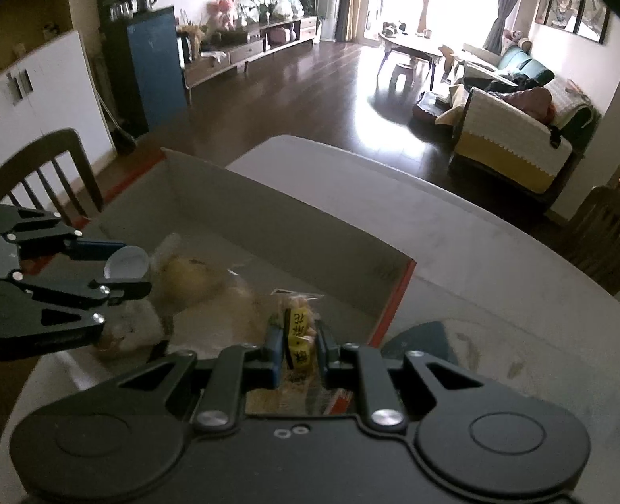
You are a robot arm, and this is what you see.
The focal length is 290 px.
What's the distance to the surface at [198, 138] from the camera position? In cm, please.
171cm
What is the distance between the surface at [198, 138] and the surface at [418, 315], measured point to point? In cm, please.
182cm
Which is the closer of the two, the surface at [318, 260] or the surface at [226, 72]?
The surface at [318, 260]
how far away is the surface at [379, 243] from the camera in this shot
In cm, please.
22cm
